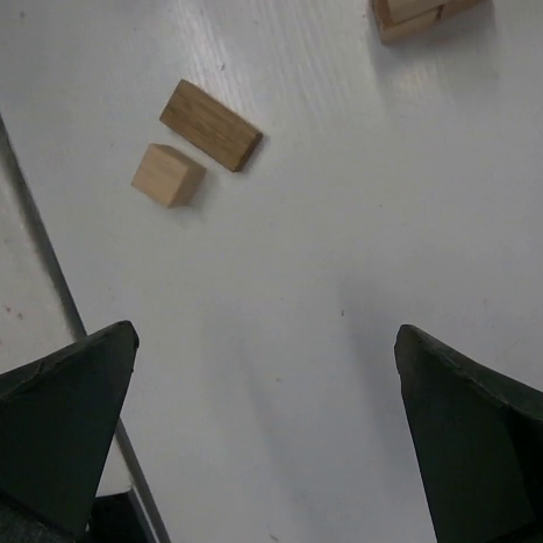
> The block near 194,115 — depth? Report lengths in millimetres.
284 mm.
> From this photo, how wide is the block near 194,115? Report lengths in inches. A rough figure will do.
1 in.
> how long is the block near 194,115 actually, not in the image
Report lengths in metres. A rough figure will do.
0.06 m.
